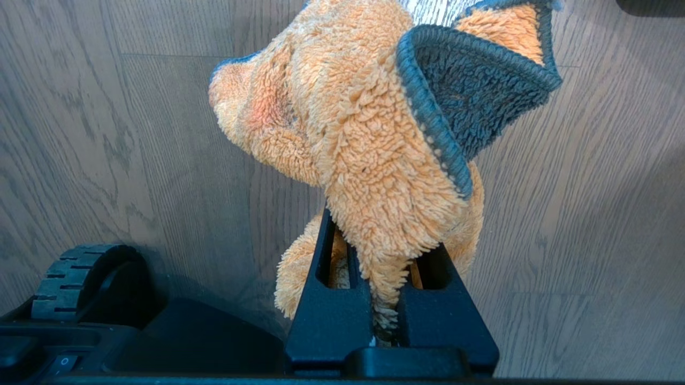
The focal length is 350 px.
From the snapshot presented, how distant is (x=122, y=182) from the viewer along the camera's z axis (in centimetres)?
44.3

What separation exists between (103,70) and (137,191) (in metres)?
0.15

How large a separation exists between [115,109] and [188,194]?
12.9 cm

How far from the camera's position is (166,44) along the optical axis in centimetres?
36.8

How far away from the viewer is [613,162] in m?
0.39

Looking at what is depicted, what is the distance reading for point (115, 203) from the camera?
1.503ft

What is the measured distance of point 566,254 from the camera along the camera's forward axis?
436 millimetres

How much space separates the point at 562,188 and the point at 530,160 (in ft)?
0.18

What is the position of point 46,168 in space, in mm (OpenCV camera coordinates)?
(-382, -36, 439)

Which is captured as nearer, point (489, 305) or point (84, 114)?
point (84, 114)

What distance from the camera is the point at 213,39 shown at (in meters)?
0.36

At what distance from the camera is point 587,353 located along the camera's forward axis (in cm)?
50.6

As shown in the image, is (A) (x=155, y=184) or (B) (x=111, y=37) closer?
(B) (x=111, y=37)

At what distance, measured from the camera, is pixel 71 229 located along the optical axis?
18.81 inches

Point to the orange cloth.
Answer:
[368,133]

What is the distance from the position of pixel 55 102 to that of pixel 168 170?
0.479 feet

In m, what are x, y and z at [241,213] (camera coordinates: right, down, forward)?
(-0.134, 0.022, 0.453)

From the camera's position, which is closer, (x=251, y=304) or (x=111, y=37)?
(x=111, y=37)
